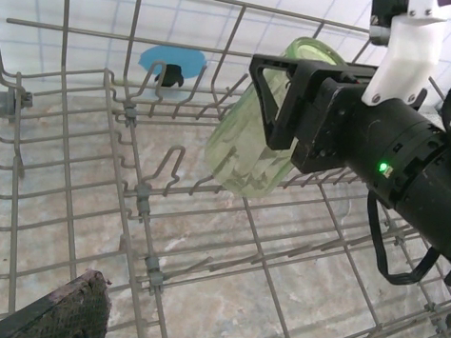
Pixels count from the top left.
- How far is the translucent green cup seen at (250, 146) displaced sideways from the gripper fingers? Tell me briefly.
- Close to 1.1 inches left.
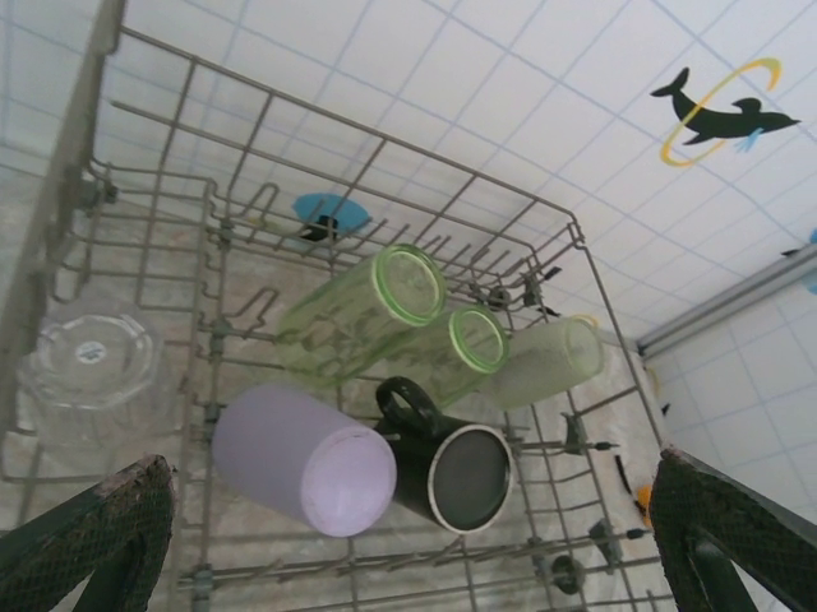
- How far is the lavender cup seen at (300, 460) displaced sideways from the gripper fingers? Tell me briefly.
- Close to 2.3 inches left.
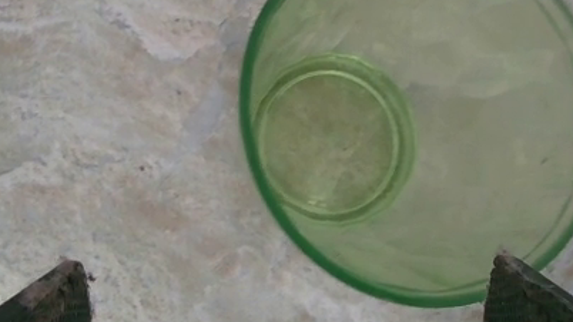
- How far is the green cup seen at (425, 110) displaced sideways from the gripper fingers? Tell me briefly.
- Close to 2.1 inches right.
